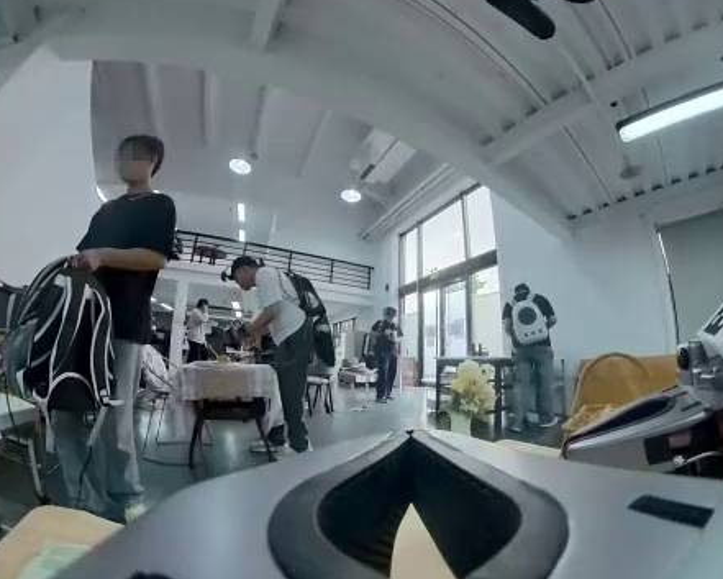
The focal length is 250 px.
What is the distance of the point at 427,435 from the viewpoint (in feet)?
0.29

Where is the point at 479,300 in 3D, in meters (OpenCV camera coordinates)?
(2.167, 0.188, 4.225)

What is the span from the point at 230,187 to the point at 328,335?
5.69 meters

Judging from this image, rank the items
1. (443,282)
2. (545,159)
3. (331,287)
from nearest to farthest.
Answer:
(545,159) < (443,282) < (331,287)

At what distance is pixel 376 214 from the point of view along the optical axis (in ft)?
23.96

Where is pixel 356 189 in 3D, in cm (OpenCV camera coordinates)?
(-16.5, -256.4, 623.1)

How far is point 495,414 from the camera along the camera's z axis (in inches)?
86.28

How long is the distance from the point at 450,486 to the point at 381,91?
194.4 centimetres

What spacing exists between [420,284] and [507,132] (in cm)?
431.7

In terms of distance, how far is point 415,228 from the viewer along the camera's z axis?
21.133ft

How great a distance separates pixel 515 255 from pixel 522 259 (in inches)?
6.26

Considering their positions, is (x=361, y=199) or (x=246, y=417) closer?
(x=246, y=417)

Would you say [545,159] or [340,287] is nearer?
[545,159]

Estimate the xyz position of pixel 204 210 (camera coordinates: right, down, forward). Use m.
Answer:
(-3.856, -1.944, 5.637)

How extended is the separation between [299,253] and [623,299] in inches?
257.18

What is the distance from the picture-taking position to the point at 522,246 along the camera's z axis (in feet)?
10.96

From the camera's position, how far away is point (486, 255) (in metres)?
4.18

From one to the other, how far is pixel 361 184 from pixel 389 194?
0.78 m

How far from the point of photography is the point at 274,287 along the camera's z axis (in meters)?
1.67

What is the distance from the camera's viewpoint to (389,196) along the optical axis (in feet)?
20.93

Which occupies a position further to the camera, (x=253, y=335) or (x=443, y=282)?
(x=443, y=282)

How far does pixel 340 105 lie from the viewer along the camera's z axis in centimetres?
144.4

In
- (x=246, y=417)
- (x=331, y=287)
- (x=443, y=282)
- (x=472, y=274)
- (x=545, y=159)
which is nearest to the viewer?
(x=246, y=417)
